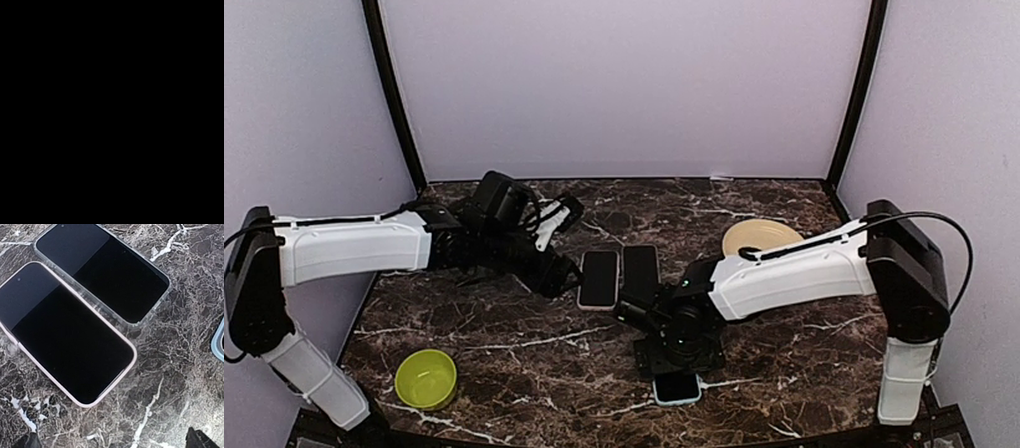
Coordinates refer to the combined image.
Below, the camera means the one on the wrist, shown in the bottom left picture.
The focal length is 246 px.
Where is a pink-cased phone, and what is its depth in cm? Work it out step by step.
Position in the image: (60, 332)
Endpoints: (33, 361), (87, 304)
Apparent size = sqrt((87 - 33)**2 + (361 - 304)**2) = 79 px
Actual size ~ 7.5 cm
Distance from the camera = focal length * actual size / apparent size = 246 * 7.5 / 79 = 23.4 cm
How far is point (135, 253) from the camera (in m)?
0.26
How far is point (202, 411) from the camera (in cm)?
22.0
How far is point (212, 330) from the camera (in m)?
0.25
